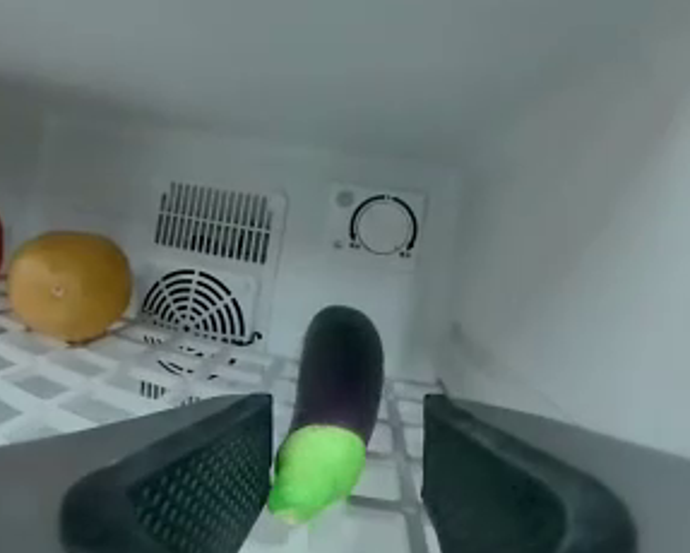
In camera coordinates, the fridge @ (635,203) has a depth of 75 mm.
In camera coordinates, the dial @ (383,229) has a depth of 240 mm.
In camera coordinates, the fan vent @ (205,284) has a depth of 251 mm.
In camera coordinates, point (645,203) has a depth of 72 mm.
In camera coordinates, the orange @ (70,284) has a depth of 155 mm.
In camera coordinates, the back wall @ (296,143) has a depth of 230 mm.
